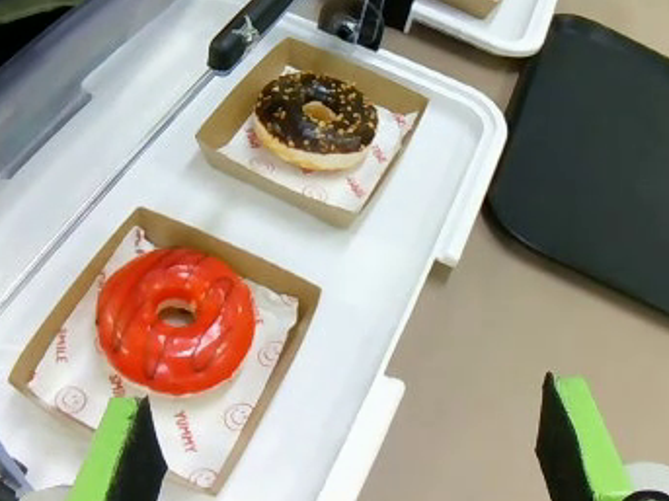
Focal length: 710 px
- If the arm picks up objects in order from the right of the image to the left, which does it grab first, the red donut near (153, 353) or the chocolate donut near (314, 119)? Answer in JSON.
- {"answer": "the chocolate donut"}
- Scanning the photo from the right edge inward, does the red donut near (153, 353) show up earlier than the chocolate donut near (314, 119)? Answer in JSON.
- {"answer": "no"}
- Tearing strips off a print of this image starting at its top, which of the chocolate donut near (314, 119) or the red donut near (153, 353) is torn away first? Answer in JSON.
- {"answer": "the chocolate donut"}
